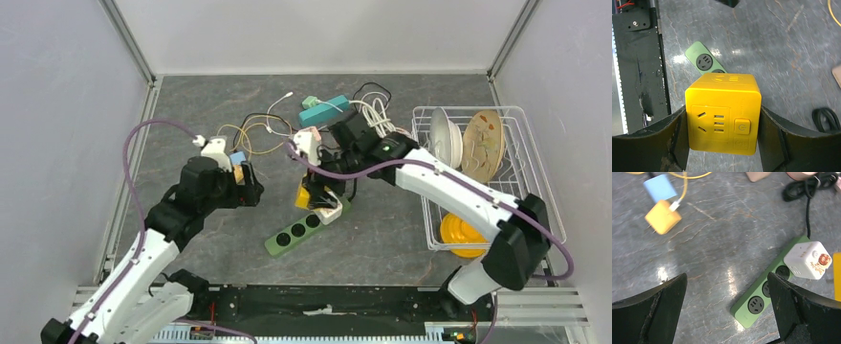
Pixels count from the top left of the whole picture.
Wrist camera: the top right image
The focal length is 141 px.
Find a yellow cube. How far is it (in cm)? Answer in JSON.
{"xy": [722, 107], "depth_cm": 10.6}
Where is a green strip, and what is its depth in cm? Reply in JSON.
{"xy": [703, 61], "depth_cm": 30.1}
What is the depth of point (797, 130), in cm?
7.5
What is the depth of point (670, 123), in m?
0.09
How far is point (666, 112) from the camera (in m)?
0.34
